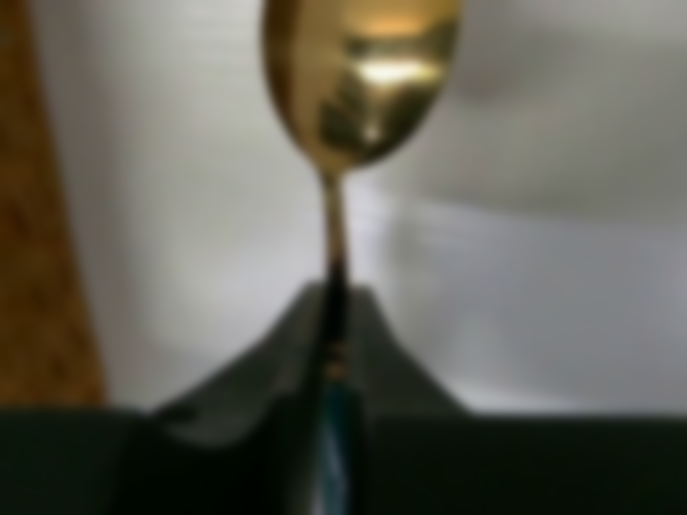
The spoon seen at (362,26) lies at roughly ten centimetres from the camera.
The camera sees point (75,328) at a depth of twenty-two centimetres.
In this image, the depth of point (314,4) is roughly ten centimetres.
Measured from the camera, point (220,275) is twenty centimetres away.
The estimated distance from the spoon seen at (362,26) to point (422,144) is six centimetres.
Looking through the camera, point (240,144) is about eighteen centimetres away.
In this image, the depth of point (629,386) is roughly eighteen centimetres.
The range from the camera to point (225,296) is twenty centimetres.
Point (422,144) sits sixteen centimetres from the camera.
